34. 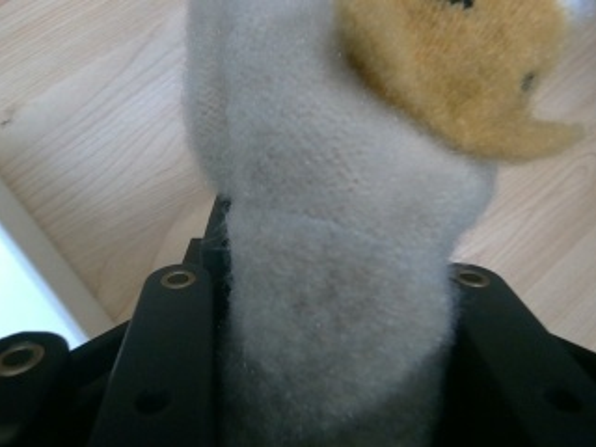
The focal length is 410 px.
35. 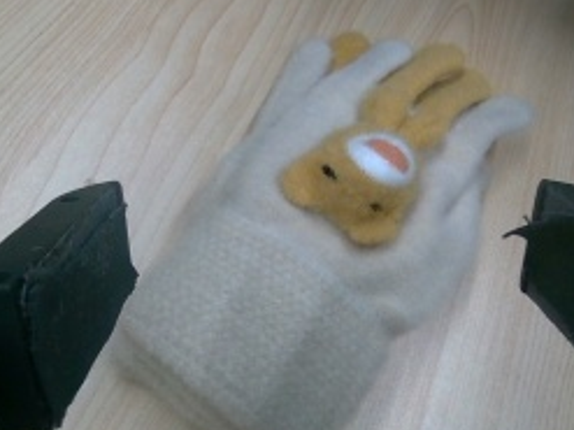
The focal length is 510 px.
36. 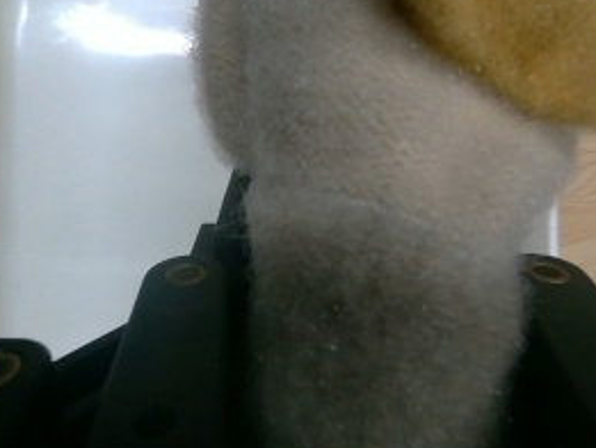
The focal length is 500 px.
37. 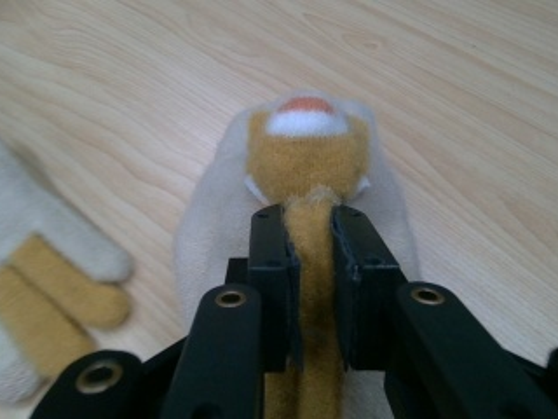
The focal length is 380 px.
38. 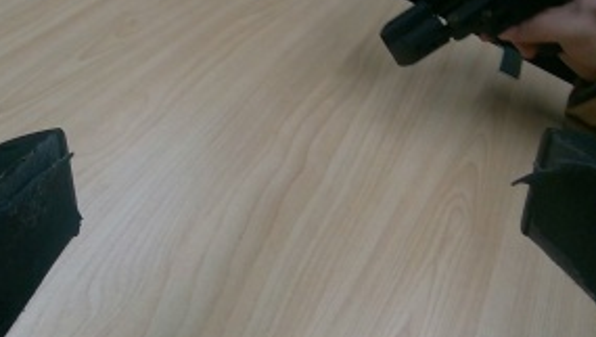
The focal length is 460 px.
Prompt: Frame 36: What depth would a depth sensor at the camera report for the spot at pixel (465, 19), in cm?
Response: 6.8 centimetres.

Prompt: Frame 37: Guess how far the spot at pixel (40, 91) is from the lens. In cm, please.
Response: 25.9 centimetres.

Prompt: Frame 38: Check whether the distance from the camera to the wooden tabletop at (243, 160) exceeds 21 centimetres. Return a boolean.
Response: True

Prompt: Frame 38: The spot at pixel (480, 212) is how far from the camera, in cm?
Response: 34.5 centimetres.

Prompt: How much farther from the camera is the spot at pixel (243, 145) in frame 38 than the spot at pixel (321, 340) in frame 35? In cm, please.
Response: 17.7 centimetres.

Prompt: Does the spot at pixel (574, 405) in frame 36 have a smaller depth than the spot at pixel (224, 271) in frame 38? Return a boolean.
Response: True

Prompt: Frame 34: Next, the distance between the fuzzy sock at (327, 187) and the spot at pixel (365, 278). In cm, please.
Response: 1.6 centimetres.

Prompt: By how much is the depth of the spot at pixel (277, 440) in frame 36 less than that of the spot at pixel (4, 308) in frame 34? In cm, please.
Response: 13.4 centimetres.

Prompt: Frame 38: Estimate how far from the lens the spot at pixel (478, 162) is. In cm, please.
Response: 37.4 centimetres.

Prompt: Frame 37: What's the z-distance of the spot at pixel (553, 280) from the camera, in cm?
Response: 19.6 centimetres.

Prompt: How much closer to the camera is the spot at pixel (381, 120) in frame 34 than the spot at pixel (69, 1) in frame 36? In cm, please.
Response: 14.6 centimetres.

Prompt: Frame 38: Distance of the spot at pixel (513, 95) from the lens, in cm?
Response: 44.0 centimetres.

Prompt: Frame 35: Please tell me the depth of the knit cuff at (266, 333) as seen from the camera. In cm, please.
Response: 14.7 centimetres.

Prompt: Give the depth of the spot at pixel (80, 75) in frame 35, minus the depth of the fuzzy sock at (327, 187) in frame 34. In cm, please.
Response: 15.7 centimetres.

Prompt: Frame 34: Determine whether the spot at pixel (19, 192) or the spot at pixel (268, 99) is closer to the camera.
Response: The spot at pixel (268, 99).

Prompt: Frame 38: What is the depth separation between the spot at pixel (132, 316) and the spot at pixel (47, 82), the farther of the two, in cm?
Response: 7.3 centimetres.

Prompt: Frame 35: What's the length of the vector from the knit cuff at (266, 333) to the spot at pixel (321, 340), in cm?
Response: 1.7 centimetres.

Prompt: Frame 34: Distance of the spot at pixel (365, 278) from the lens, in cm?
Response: 6.7 centimetres.

